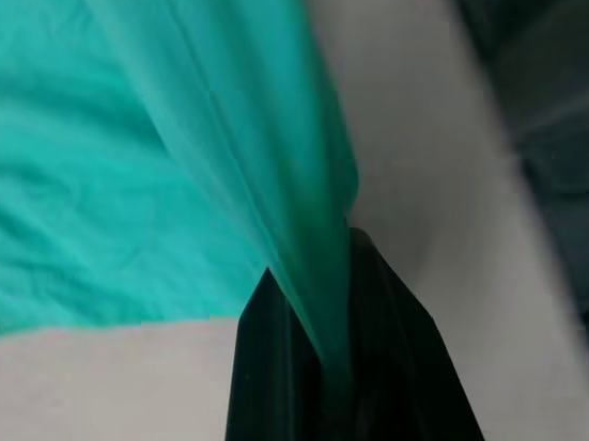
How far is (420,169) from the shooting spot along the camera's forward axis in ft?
0.42

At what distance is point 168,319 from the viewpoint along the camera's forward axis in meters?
0.14

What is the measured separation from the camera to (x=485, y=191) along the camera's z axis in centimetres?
12.6

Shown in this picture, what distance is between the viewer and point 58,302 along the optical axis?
0.496 feet

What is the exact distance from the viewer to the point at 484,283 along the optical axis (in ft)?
0.42

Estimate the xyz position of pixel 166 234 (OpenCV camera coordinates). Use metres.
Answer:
(-0.043, 0.005, 0.137)

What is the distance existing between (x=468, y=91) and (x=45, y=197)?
0.15m

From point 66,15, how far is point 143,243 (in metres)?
0.08

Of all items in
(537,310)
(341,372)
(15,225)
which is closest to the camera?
(341,372)

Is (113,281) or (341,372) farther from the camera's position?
(113,281)

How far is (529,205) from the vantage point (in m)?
0.12

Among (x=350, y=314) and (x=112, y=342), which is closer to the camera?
(x=350, y=314)

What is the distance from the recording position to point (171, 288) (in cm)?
14.0

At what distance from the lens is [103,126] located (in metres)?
0.13

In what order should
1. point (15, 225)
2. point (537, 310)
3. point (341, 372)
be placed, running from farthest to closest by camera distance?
1. point (15, 225)
2. point (537, 310)
3. point (341, 372)

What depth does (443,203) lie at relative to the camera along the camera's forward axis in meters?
0.13

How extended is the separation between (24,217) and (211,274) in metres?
0.08

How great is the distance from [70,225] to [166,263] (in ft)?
0.13

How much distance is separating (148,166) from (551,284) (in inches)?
5.01

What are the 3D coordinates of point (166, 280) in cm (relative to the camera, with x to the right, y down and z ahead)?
(-4.4, 2.0, 14.0)

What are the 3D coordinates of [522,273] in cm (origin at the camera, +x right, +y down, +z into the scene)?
(6.7, 1.6, 12.5)

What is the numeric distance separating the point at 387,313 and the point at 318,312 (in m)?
0.01
